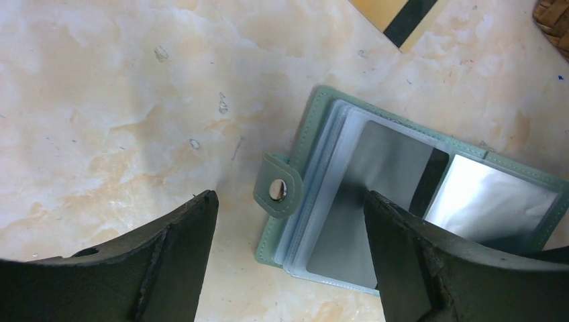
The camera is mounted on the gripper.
Tell me the distance from the viewpoint to the point at <372, 98>. (Unit: millimetres) Roughly is fine. Answer in a sentence.
=> From the viewpoint of this photo, the point at <372, 98> is 159 mm away.
Determine the distance from the point at <540, 143> to the point at <217, 119>. (Unit: millimetres) Roughly is fine. Answer in a sentence.
=> In the real scene, the point at <540, 143> and the point at <217, 119> are separated by 194 mm, point to point.
Work out how much farther the point at <540, 143> lies from the camera than the point at <114, 79> does. (Unit: millimetres) Roughly is fine. Answer in a sentence.
=> From the viewpoint, the point at <540, 143> is farther than the point at <114, 79> by approximately 33 mm.
What distance is the point at <290, 229> from the camera at in millimetres? Roughly is fine. Answer in a sentence.
=> Looking through the camera, the point at <290, 229> is about 160 mm away.
